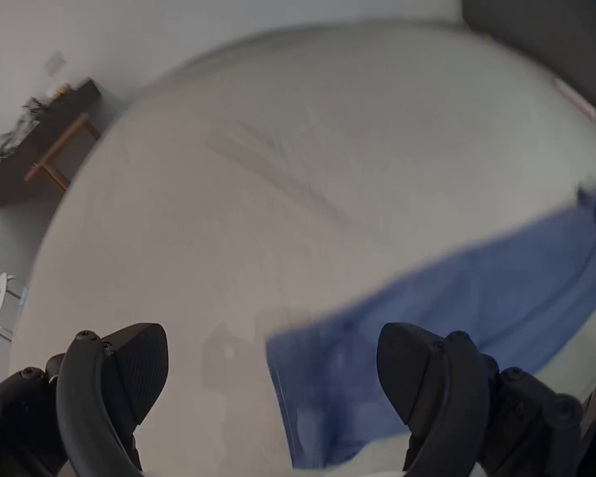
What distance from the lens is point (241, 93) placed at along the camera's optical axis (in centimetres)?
46.4

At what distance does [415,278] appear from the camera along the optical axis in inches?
8.02

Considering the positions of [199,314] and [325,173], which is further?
[325,173]

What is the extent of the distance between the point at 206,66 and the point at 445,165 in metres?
0.88

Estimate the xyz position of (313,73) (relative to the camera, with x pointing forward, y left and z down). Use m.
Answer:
(0.448, -0.045, -0.377)

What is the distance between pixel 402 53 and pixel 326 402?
717 millimetres

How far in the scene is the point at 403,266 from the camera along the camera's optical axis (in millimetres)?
212

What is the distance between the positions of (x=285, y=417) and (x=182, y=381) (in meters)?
0.11

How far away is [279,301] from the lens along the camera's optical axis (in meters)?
0.22

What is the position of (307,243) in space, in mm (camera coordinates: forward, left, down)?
(244, -10, 5)

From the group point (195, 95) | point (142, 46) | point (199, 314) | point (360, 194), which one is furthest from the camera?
point (142, 46)

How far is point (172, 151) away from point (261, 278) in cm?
33.9

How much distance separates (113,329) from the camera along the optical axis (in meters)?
0.23

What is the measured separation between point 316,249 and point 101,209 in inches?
17.23

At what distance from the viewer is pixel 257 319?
214 mm

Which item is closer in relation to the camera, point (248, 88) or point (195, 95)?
point (248, 88)

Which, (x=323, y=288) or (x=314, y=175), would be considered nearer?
(x=323, y=288)

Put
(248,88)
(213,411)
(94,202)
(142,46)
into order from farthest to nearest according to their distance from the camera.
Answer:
1. (142,46)
2. (248,88)
3. (94,202)
4. (213,411)

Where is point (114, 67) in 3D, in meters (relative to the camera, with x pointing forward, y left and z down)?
(0.768, 0.988, -0.928)

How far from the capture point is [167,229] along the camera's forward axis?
293 mm

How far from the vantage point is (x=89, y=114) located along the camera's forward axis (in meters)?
0.93

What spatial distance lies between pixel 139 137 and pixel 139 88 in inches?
33.52

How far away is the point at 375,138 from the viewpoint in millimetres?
301
